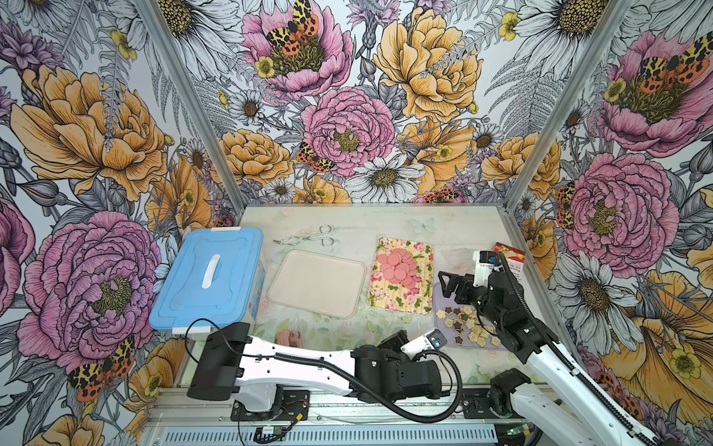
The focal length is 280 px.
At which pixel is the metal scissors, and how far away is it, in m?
(324, 230), 1.156 m
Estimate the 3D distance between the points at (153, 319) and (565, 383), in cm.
92.3
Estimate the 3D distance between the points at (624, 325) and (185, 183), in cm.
131.7
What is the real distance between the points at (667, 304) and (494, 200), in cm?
71.9
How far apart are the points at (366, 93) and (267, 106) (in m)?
0.334
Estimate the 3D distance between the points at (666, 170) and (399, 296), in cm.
73.6
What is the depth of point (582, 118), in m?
0.868
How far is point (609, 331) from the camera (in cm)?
78.0
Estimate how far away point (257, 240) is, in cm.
89.5
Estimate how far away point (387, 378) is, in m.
0.509
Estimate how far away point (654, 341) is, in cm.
66.1
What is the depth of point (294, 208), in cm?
125.8
